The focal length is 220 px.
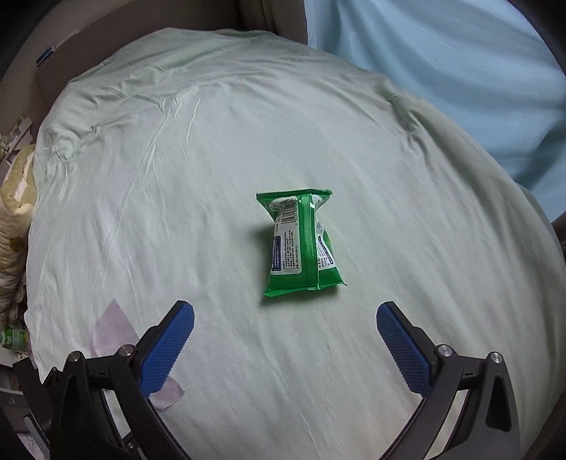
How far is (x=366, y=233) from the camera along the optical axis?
230mm

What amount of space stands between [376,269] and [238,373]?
17.4 centimetres

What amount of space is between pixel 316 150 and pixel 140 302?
303 mm

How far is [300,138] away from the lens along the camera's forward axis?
29.8 cm

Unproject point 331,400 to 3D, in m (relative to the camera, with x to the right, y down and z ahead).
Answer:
(0.046, 0.150, 0.161)

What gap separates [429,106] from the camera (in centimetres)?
28.5

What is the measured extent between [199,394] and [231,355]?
58mm

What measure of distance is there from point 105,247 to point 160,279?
123mm

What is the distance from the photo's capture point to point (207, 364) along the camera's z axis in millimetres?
180

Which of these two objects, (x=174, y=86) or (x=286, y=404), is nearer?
(x=286, y=404)

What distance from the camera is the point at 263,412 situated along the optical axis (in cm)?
15.9

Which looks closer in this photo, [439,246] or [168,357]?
[168,357]

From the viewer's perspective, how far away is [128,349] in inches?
2.58

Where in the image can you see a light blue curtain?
[442, 71]

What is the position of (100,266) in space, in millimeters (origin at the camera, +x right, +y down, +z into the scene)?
(-257, 35, 223)

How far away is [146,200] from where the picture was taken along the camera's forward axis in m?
0.265

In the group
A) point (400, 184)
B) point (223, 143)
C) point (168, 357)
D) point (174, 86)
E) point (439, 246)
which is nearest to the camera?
point (168, 357)

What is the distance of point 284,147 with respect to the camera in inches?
11.42
